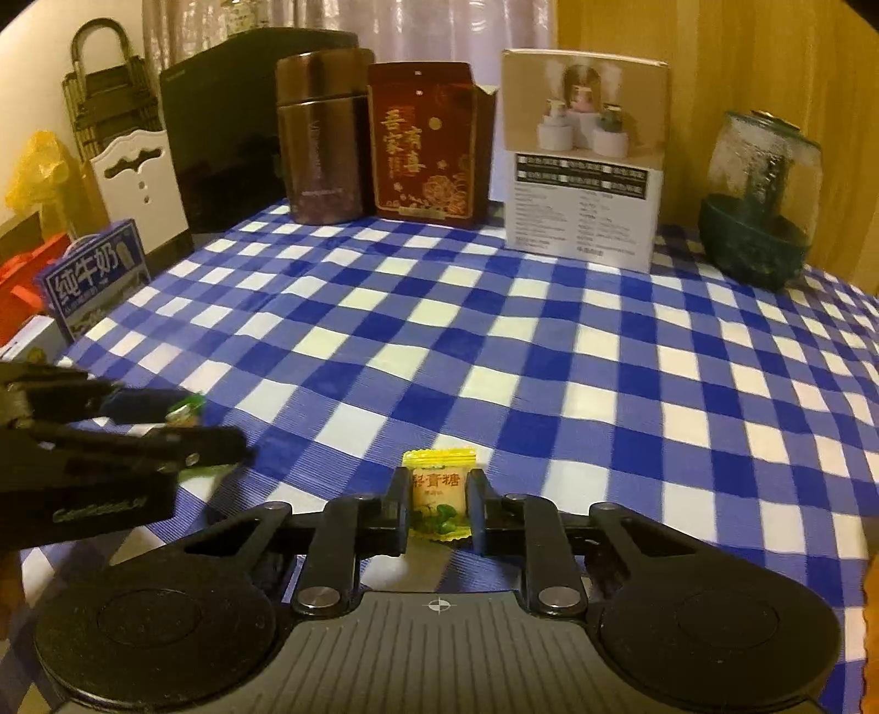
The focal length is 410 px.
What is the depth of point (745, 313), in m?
0.266
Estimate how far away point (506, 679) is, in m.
0.041
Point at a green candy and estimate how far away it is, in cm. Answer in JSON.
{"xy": [184, 410], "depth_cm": 17.9}
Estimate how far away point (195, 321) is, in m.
0.277
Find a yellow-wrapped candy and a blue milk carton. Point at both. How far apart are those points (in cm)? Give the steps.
Yellow-wrapped candy: at (440, 497), depth ≈ 13.1 cm
Blue milk carton: at (94, 278), depth ≈ 54.0 cm
Difference in the image plane ≈ 67.0 cm
Depth difference = 54.0 - 13.1 = 40.9 cm
Distance = √(difference in the image plane² + depth difference²) = √(67.0² + 40.9²) = 78.5 cm
